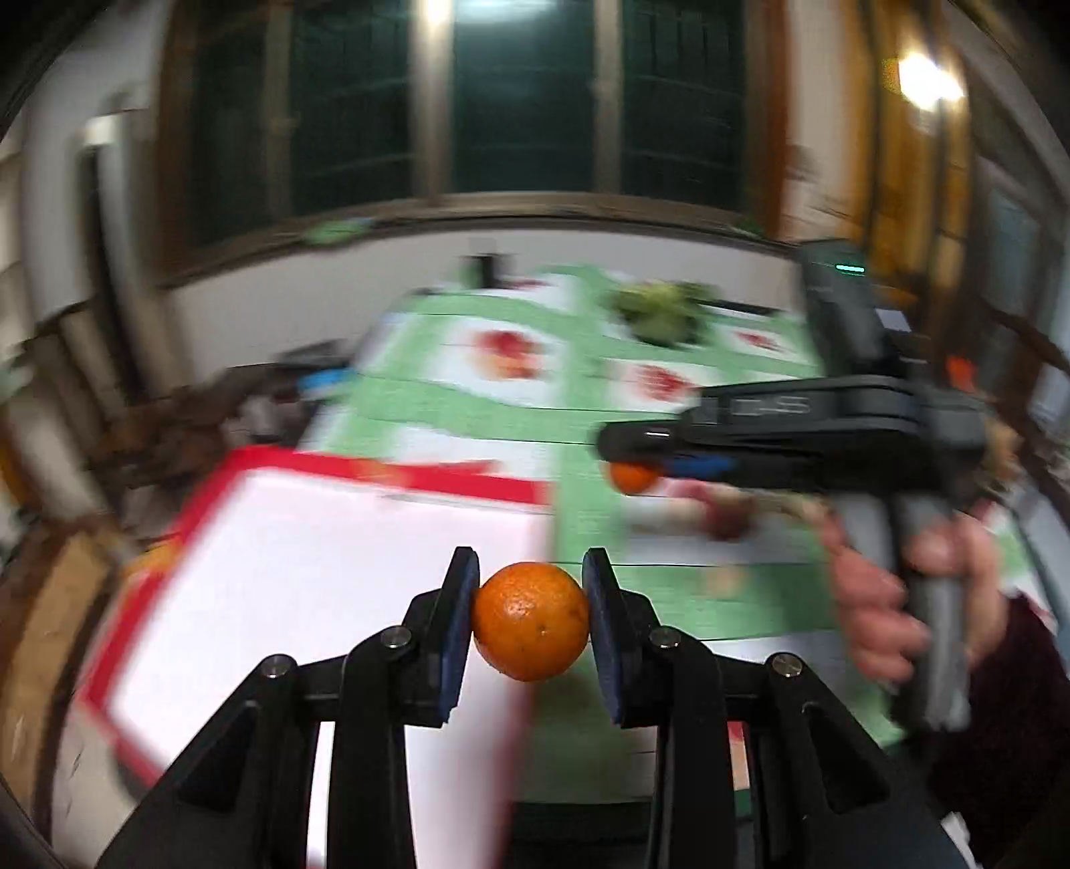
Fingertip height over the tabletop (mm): 109
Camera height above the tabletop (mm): 216
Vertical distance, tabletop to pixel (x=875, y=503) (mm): 128
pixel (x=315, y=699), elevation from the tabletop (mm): 137
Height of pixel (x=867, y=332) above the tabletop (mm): 183
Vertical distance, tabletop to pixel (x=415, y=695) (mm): 137
